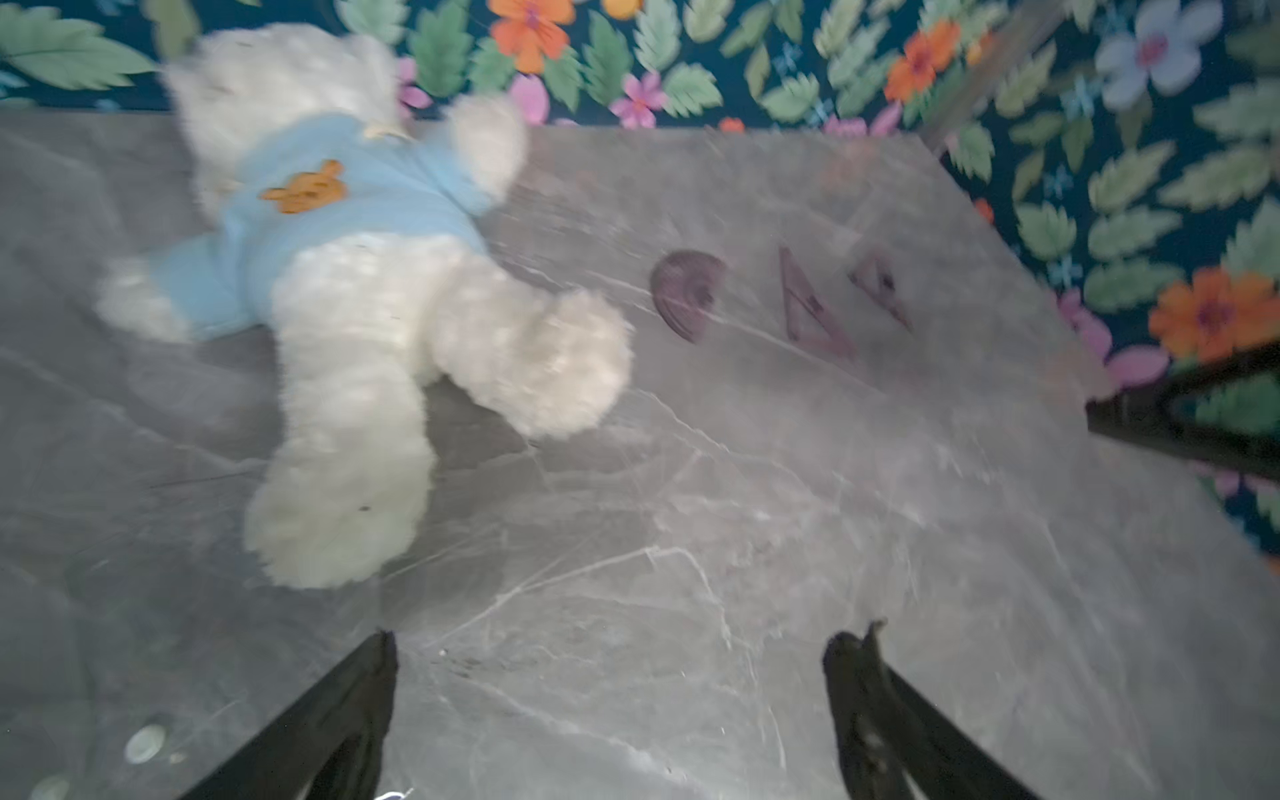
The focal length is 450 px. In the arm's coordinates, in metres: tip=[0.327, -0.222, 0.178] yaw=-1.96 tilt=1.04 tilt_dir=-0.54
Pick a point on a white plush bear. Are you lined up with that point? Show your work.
White plush bear: pixel (340, 254)
Where the gripper would land if lowered straight down: (541, 678)
Error right in the picture ≈ -0.121 m
Error up in the picture ≈ 0.166 m
Picture right, in the arm's axes = (cos(yaw), sin(yaw)) = (cos(-1.96), sin(-1.96)) = (-0.379, -0.925)
Picture up, in the arm's axes = (-sin(yaw), cos(yaw)) = (0.925, -0.379)
Move = error right · picture right + error up · picture up = -0.121 · (-0.379, -0.925) + 0.166 · (0.925, -0.379) = (0.199, 0.049) m
Target = tip + move = (0.327, -0.222) + (0.199, 0.049) = (0.526, -0.173) m
Distance to move = √(0.199² + 0.049²) = 0.205 m
Lined up (within 0.02 m)? 0.205 ≥ 0.02, so no
